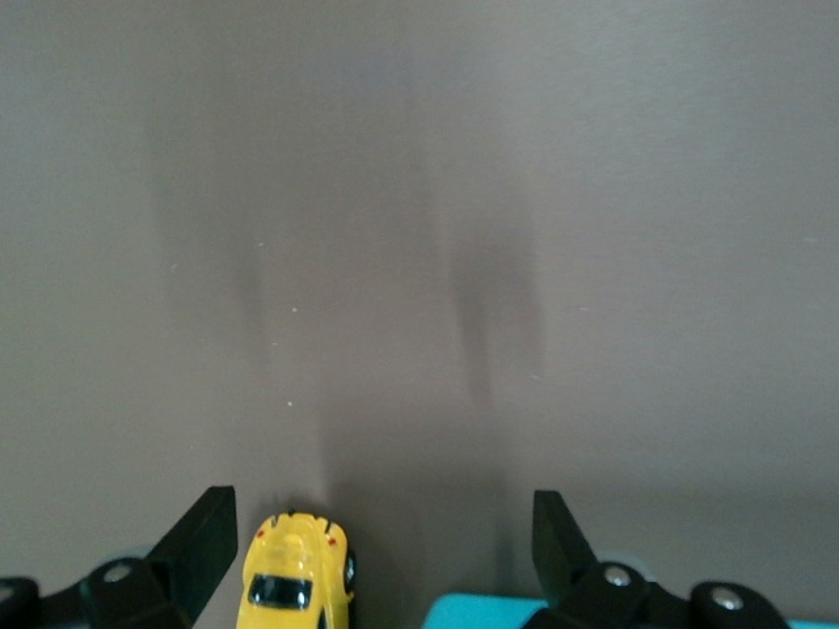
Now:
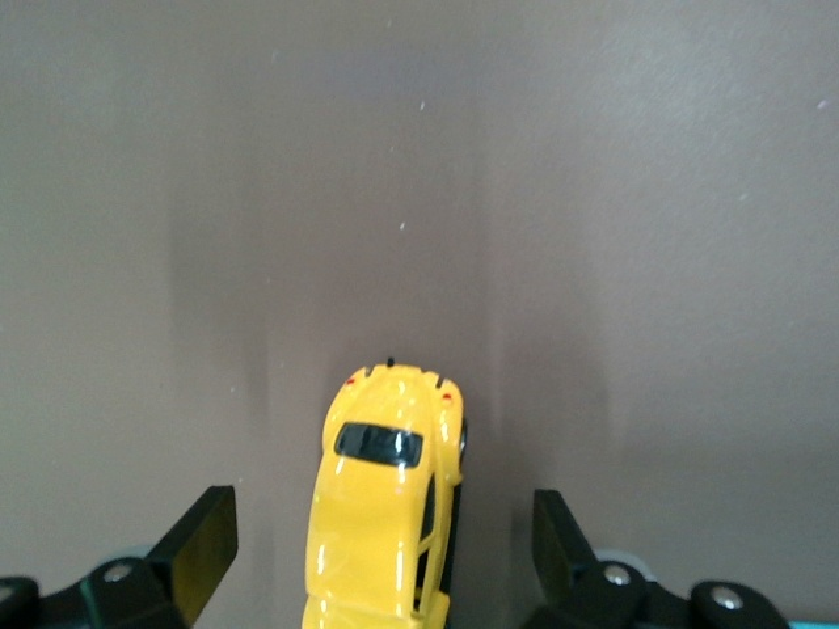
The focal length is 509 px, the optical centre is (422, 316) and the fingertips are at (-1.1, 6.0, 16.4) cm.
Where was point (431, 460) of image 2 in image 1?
[320, 597]
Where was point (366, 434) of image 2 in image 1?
[270, 584]
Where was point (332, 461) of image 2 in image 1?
[246, 608]
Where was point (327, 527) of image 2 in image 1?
out of view
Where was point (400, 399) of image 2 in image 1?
[296, 551]
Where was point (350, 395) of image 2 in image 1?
[260, 546]
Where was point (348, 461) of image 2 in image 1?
[257, 609]
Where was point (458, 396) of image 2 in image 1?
[342, 538]
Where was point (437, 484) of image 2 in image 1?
[327, 614]
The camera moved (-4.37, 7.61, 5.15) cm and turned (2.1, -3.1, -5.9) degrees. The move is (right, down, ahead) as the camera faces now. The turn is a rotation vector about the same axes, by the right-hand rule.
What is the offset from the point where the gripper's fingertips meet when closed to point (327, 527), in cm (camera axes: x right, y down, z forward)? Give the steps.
Same point in image 1: out of view, so can't triangulate
Estimated depth ~ 14.4 cm
Right of the camera = (x - centre x) * depth / focal length = (327 - 422) * 14.4 / 509 = -2.7 cm
Down from the camera = (y - centre y) * depth / focal length = (527 - 316) * 14.4 / 509 = 6.0 cm
From the fingertips = (right, down, depth) - fingertips = (-2.7, 6.0, 14.4) - (-1.1, 6.0, 16.4) = (-1.6, 0.0, -2.0) cm
Between the fingers? yes
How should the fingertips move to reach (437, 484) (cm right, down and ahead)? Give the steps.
Same point in image 1: (327, 614)
Lens distortion: small
Corrected for the turn = (327, 614) rotated by (-2.1, 3.1, 5.9) degrees = (322, 626)
Shift in y = 626 - 484 = 142 px
Pixels from centre = 626 - 316 = 310 px
Depth = (focal length * move down - pixels from centre * move ahead) / shift = (509 * 7.61 - 310 * 5.15) / 142 = (3873.49 - 1596.5) / 142 = 2276.99 / 142 = 16.0 cm
Right of the camera = (x - centre x) * depth / focal length = (437 - 422) * 16.0 / 509 = 0.5 cm
Down from the camera = (y - centre y) * depth / focal length = (484 - 316) * 16.0 / 509 = 5.3 cm
From the fingertips = (right, down, depth) - fingertips = (0.5, 5.3, 16.0) - (-1.1, 6.0, 16.4) = (1.6, -0.7, -0.4) cm
Between the fingers? yes
